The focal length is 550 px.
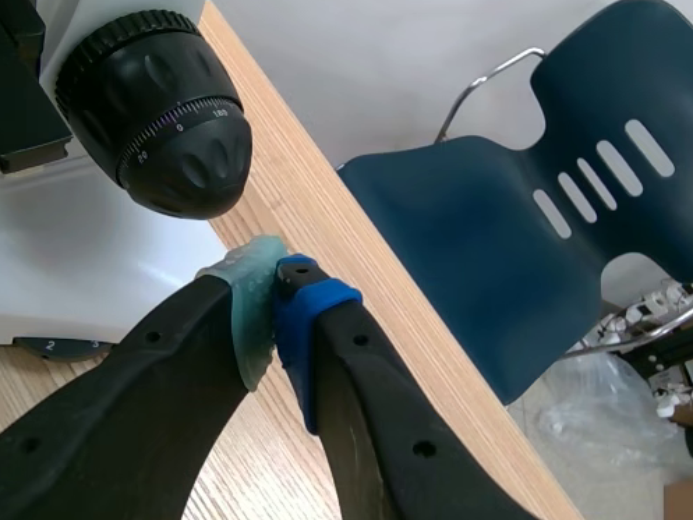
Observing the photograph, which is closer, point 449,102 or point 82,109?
point 82,109

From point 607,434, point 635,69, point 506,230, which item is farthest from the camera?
point 607,434

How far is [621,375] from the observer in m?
1.52

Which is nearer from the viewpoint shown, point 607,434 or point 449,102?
point 449,102

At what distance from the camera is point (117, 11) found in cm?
16.6

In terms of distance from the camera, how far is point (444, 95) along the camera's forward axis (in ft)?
3.77

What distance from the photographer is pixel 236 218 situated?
341mm

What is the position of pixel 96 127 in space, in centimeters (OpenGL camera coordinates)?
(-7.8, 4.2, -16.8)

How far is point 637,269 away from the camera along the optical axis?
153.7 centimetres

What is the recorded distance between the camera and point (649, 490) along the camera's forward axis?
1.50 meters

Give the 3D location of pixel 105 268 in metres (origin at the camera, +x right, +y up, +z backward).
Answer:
(-0.101, -0.004, -0.224)

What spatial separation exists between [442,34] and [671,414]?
1247 mm

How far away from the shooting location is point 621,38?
0.88 meters

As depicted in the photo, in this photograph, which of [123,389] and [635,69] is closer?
[123,389]

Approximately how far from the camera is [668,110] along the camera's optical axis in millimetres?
876

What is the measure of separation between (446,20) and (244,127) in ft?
3.04

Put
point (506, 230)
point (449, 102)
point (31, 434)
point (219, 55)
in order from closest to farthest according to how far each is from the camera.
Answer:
point (31, 434) < point (219, 55) < point (506, 230) < point (449, 102)

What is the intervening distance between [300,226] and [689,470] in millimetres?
1772

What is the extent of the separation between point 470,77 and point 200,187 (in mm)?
1044

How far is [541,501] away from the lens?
35.7cm

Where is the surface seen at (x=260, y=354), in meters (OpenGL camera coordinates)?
(-0.019, -0.021, -0.121)

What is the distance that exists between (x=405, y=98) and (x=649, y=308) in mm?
898

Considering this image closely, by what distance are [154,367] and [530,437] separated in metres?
1.46
